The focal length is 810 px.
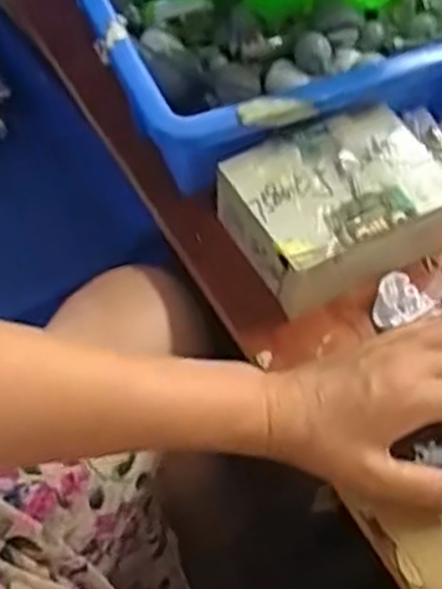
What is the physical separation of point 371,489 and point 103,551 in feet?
0.684

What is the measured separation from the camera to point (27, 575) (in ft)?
1.504

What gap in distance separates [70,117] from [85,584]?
533 millimetres

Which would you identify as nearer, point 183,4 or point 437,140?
point 437,140

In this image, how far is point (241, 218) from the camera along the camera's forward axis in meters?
0.498

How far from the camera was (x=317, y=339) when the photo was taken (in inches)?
19.31

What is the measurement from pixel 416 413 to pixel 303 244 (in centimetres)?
12.1

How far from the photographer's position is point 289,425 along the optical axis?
41.1 centimetres

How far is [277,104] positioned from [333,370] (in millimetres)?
165

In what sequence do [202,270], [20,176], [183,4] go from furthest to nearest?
[20,176], [183,4], [202,270]

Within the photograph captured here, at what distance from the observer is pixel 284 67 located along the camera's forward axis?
0.584m

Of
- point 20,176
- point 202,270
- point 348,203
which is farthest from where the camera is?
point 20,176

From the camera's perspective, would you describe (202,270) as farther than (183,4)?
No

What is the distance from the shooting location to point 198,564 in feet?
2.961

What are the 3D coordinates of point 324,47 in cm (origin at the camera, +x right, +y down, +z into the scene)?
(7.1, -16.3, 56.8)

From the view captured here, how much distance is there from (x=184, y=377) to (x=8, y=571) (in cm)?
16.3

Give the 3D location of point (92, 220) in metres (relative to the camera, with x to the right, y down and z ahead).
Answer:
(-0.131, -0.073, 0.859)

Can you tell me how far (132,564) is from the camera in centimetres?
57.8

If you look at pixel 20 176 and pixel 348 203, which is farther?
pixel 20 176

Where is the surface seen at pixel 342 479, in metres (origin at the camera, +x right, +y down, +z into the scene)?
(0.062, 0.095, 0.403)

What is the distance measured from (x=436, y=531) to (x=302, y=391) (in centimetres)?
10.5

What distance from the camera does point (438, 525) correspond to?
0.419m

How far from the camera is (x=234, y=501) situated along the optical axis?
2.932ft
